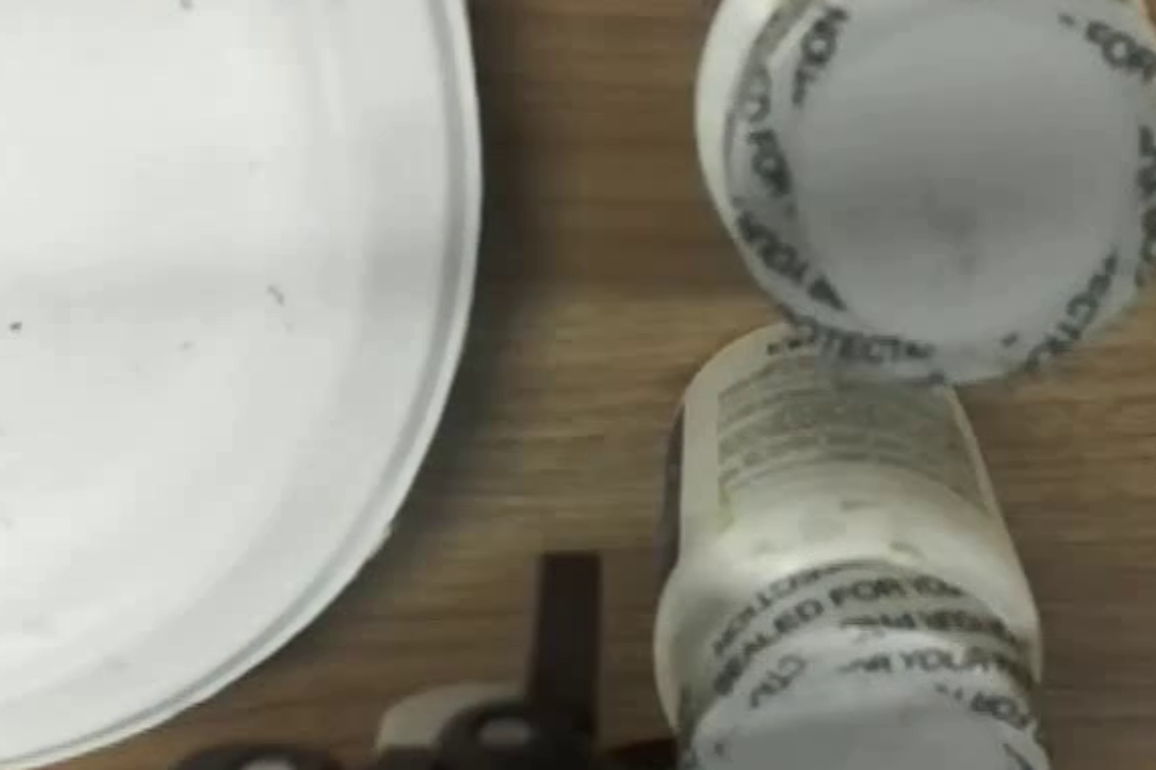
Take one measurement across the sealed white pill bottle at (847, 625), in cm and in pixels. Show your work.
Actual size ≈ 4.3 cm
Edge pixels: (653, 666), (1029, 588)
Size in pixels = √((1029 - 653)² + (666 - 588)²) = 384 px
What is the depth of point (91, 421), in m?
0.237
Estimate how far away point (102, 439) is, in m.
0.238
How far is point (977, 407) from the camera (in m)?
0.230
